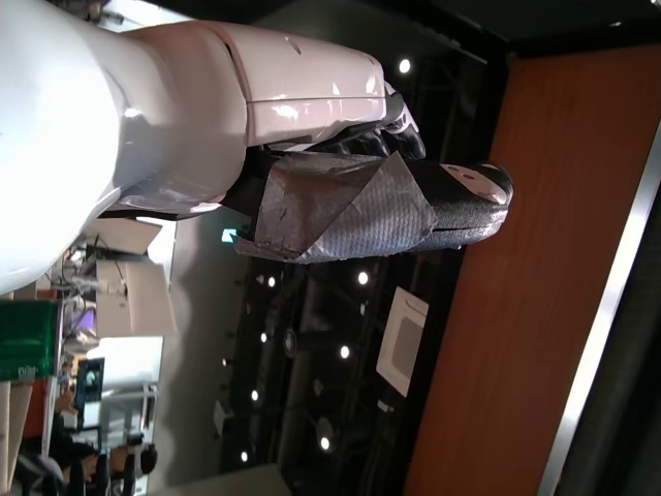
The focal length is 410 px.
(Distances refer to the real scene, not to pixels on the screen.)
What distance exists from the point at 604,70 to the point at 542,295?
1.081ft

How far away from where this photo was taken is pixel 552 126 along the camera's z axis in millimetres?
631

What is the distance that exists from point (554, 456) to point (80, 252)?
6.623 feet

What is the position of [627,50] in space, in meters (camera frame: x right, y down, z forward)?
(0.386, -0.263, 0.541)

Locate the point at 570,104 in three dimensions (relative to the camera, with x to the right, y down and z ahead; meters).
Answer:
(0.348, -0.213, 0.606)

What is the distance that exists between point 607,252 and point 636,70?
23.9 cm

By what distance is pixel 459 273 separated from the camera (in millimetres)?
768

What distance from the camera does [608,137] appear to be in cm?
55.2

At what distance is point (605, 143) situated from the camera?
556 mm

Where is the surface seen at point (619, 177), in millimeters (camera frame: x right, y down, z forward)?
(372, -93, 536)

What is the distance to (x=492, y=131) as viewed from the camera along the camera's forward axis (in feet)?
2.369

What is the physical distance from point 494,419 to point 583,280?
0.907 feet

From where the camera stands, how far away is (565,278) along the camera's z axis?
0.591m

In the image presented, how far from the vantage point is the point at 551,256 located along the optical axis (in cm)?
61.4

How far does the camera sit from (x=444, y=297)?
77.4cm

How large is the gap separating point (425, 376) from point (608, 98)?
55.8 cm

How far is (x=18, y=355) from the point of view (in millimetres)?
249

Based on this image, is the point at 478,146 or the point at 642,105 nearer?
the point at 642,105

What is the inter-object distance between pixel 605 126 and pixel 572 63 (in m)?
0.122

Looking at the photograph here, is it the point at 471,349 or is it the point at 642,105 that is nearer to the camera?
the point at 642,105
